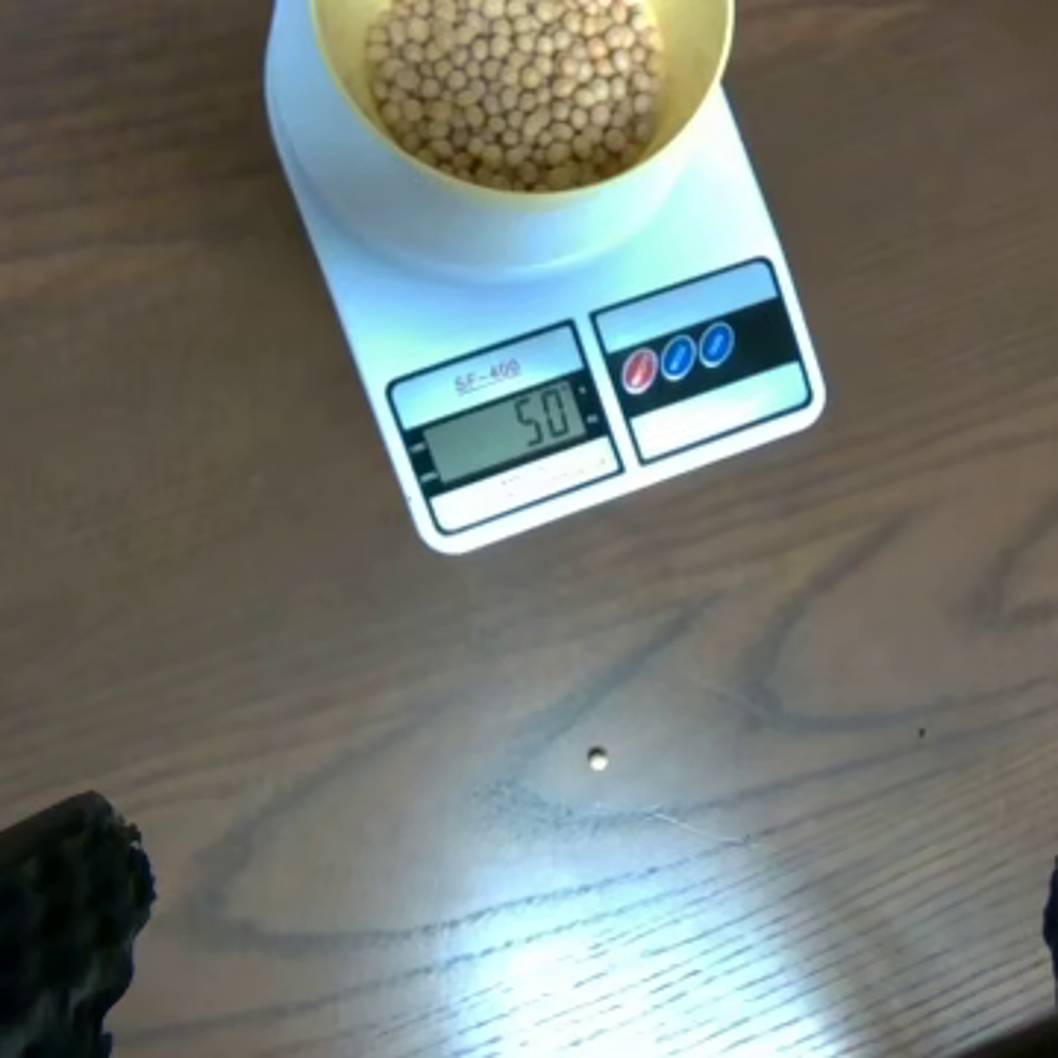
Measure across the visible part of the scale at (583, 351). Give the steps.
Actual size: about 15.1 cm
Opposite edges: (332, 291), (741, 143)
Size in pixels = sqrt((741 - 332)^2 + (291 - 143)^2) = 435 px
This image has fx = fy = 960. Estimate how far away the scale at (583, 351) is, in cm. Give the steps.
Depth = focal length * actual size / size in pixels = 960 * 15.1 / 435 = 33.3 cm
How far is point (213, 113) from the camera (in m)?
0.34
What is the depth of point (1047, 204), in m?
0.37
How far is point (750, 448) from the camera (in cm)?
35.4
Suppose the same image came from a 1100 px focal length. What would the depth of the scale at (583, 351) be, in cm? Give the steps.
Depth = focal length * actual size / size in pixels = 1100 * 15.1 / 435 = 38.2 cm
